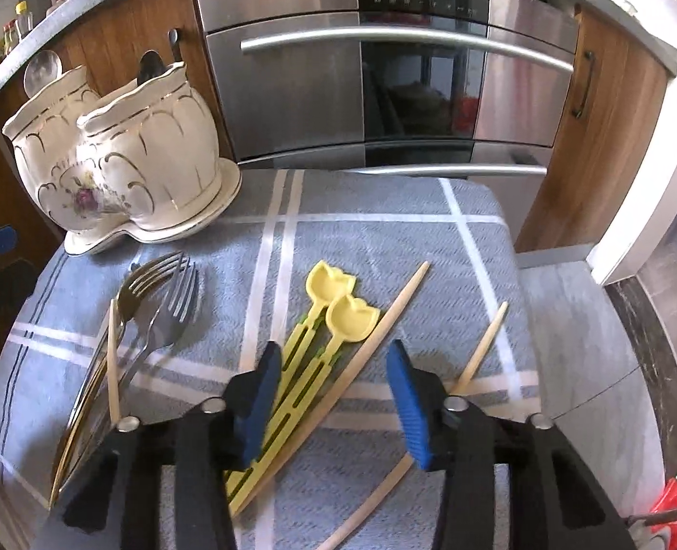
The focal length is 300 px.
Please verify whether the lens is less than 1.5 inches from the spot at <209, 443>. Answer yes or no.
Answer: no
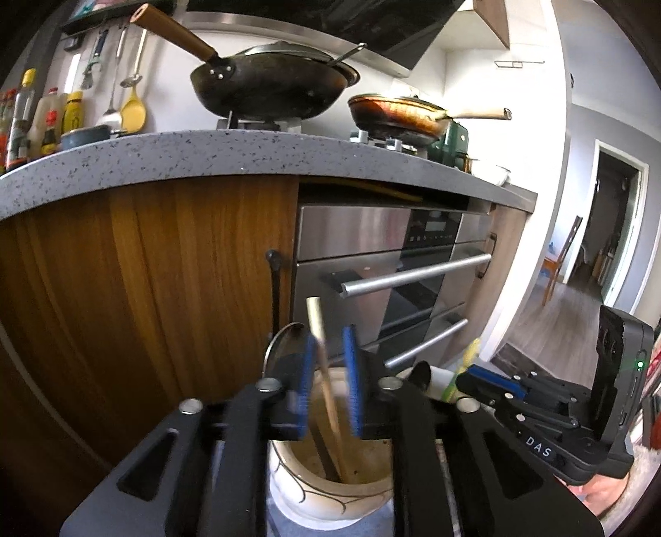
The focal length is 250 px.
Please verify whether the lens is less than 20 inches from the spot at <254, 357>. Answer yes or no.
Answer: yes
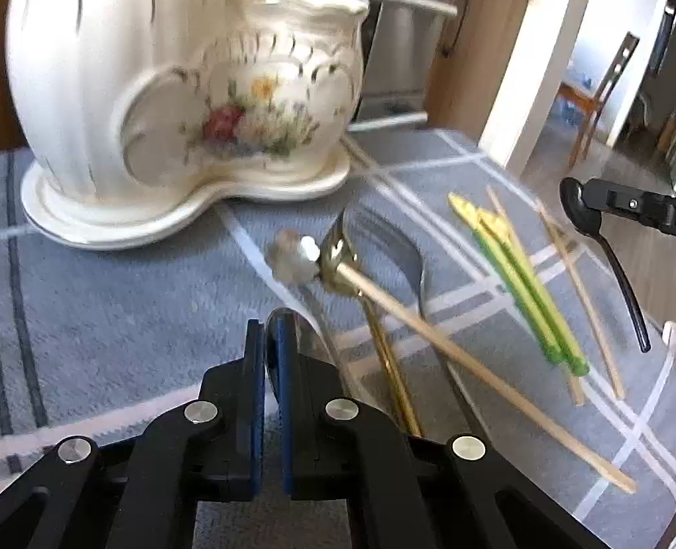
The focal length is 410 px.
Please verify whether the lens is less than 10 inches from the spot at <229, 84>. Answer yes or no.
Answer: yes
